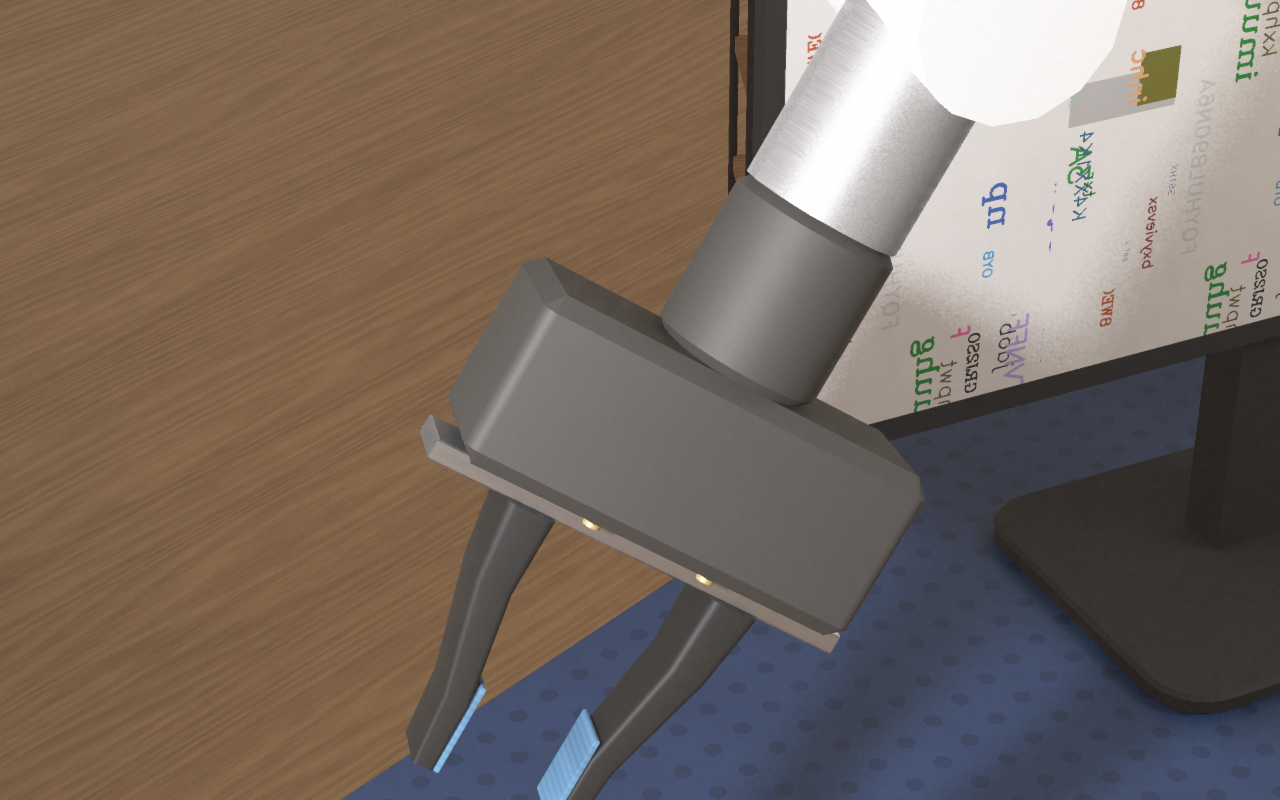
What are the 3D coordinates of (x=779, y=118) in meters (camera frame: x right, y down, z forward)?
(0.035, -0.071, 0.654)

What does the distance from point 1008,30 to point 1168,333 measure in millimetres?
500

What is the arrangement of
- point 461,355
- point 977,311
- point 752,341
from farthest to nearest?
1. point 461,355
2. point 977,311
3. point 752,341

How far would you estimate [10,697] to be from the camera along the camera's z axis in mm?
2628

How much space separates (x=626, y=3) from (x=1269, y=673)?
308.6 centimetres

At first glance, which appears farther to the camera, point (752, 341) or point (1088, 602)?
point (1088, 602)

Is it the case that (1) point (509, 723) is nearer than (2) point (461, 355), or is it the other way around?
(1) point (509, 723)

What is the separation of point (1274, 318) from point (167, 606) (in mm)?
1825

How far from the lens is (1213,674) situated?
3.676 feet

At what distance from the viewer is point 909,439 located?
1.30 metres

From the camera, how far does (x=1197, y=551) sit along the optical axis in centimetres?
119.8

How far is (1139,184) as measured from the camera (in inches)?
41.44

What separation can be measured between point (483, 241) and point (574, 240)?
121 mm

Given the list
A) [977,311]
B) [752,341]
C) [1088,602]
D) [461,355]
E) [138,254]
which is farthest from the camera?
[138,254]

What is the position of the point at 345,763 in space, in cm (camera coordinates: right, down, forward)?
(-28.8, 35.5, 253.7)

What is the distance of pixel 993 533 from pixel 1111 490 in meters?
0.07

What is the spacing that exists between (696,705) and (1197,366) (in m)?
0.39

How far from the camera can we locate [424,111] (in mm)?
3774

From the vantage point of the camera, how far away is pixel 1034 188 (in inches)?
40.53

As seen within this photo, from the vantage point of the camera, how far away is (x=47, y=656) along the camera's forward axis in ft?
8.81

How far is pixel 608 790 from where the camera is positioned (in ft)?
3.52

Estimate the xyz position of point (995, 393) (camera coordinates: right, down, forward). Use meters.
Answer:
(0.147, -0.003, 1.076)
